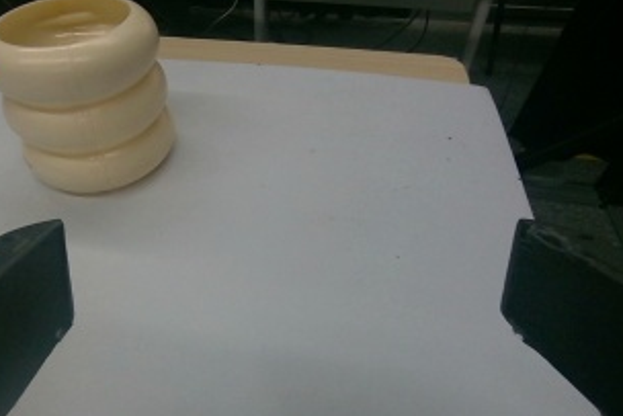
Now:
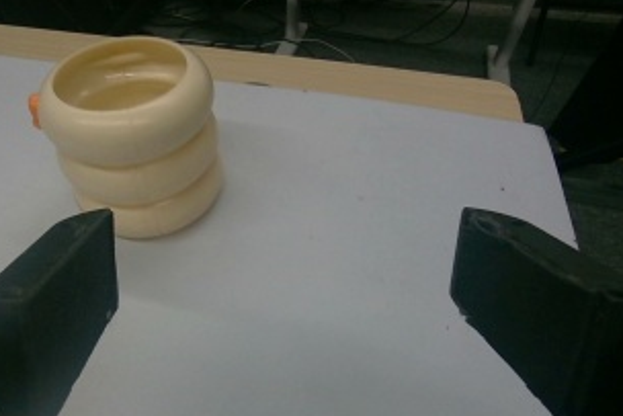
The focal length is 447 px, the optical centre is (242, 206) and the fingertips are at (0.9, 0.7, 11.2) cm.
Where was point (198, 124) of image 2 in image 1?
[143, 68]
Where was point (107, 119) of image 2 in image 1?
[48, 57]
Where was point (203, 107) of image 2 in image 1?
[148, 51]
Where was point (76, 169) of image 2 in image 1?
[21, 115]
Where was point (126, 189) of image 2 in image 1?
[71, 135]
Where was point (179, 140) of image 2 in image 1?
[124, 82]
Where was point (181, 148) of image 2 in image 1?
[127, 91]
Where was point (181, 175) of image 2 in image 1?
[129, 121]
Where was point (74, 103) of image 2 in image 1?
[16, 43]
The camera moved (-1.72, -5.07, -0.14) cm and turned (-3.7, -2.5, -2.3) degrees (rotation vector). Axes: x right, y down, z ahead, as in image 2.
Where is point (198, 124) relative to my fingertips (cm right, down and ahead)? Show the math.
In image 1: (143, 68)
Lens distortion: small
With the camera's turn undone = (143, 68) rotated by (3.7, 2.5, 2.3) degrees = (168, 33)
Shift in y = 33 - 124 = -91 px
Pixels from centre = 33 - 206 = -173 px
Depth = (focal length × move down - pixels from centre × move ahead) / shift = (447 × (-5.07) - (-173) × (-0.14)) / (-91) = (-2266.29 - 24.22) / (-91) = -2290.51 / (-91) = 25.2 cm
Right of the camera = (x - centre x) × depth / focal length = (198 - 242) × 25.2 / 447 = -2.5 cm
Down from the camera = (y - centre y) × depth / focal length = (124 - 206) × 25.2 / 447 = -4.6 cm
From the fingertips = (right, down, depth) - fingertips = (-2.5, -4.6, 25.2) - (0.9, 0.7, 11.2) = (-3.4, -5.3, 14.0) cm
Between the fingers? no
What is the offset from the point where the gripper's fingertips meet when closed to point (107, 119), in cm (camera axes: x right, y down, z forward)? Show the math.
In image 1: (48, 57)
Lens distortion: small
With the camera's turn undone = (48, 57) rotated by (3.7, 2.5, 2.3) degrees = (73, 20)
Shift in y = 20 - 119 = -99 px
Pixels from centre = 20 - 206 = -186 px
Depth = (focal length × move down - pixels from centre × move ahead) / shift = (447 × (-5.07) - (-186) × (-0.14)) / (-99) = (-2266.29 - 26.04) / (-99) = -2292.33 / (-99) = 23.2 cm
Right of the camera = (x - centre x) × depth / focal length = (107 - 242) × 23.2 / 447 = -7.0 cm
Down from the camera = (y - centre y) × depth / focal length = (119 - 206) × 23.2 / 447 = -4.5 cm
From the fingertips = (right, down, depth) - fingertips = (-7.0, -4.5, 23.2) - (0.9, 0.7, 11.2) = (-7.9, -5.2, 12.0) cm
Between the fingers? no
